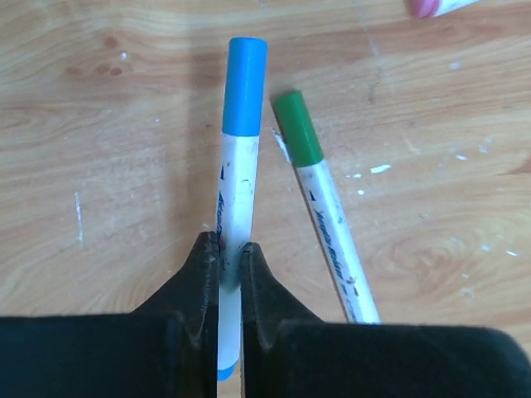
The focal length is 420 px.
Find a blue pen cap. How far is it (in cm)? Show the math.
Position in the image: (246, 57)
Opposite edges: (240, 136), (249, 38)
Span in pixels = √((249 - 240)² + (136 - 38)²) = 98 px
Physical span ≈ 3.0 cm
Depth = focal length · physical span / span in pixels = 420 · 3.0 / 98 = 12.9 cm
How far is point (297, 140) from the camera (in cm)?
17.0
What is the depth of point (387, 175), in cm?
18.4
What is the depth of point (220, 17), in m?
0.167
